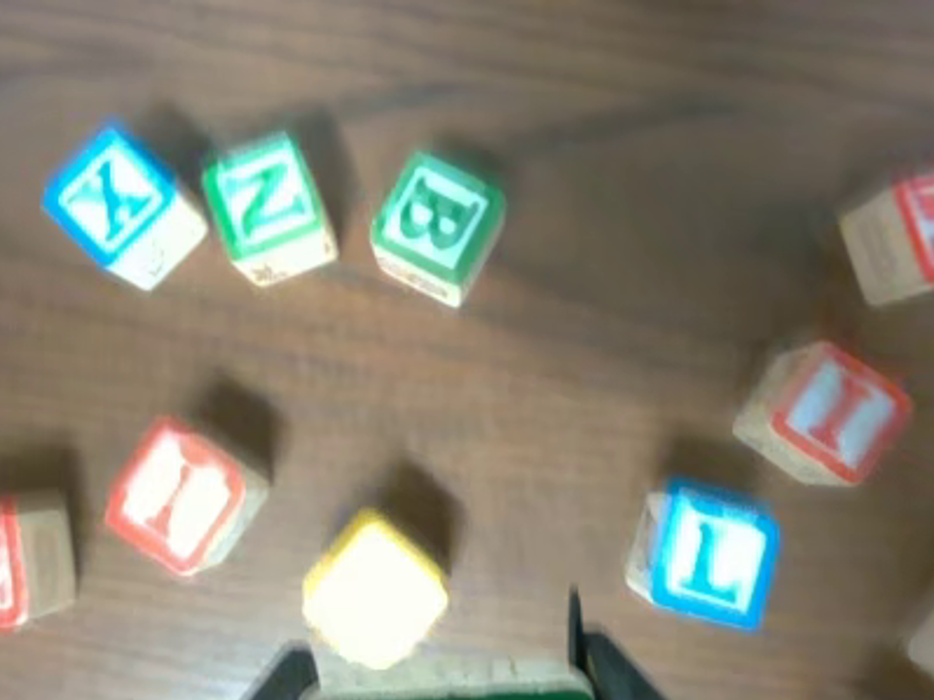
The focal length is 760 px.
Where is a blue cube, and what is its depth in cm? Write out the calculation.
Location: (701, 572)
Opposite edges: (689, 613), (723, 491)
Apparent span = √((723 - 689)² + (613 - 491)²) = 127 px
Physical span ≈ 3.4 cm
Distance = focal length × physical span / apparent span = 760 × 3.4 / 127 = 20.3 cm
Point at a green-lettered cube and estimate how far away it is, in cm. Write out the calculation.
Location: (258, 179)
Opposite edges: (243, 148), (293, 274)
Apparent span = √((293 - 243)² + (274 - 148)²) = 136 px
Physical span ≈ 3.9 cm
Distance = focal length × physical span / apparent span = 760 × 3.9 / 136 = 21.8 cm
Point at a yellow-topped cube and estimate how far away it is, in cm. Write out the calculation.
Location: (373, 586)
Opposite edges: (330, 645), (416, 546)
Apparent span = √((416 - 330)² + (645 - 546)²) = 131 px
Physical span ≈ 3.6 cm
Distance = focal length × physical span / apparent span = 760 × 3.6 / 131 = 20.9 cm
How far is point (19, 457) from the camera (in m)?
0.245
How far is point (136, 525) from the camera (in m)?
0.211
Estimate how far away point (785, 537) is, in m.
0.234
